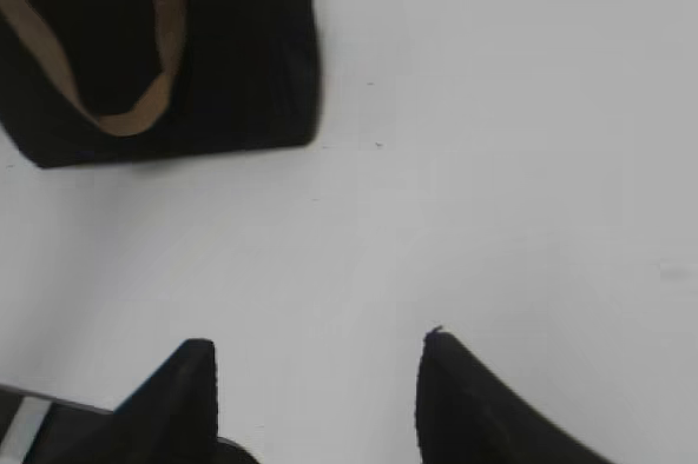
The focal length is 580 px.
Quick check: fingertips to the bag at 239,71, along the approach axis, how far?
335 mm.
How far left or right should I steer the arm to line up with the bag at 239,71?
Left by 49 mm.
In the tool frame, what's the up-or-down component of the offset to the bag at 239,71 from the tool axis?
Up by 25 mm.
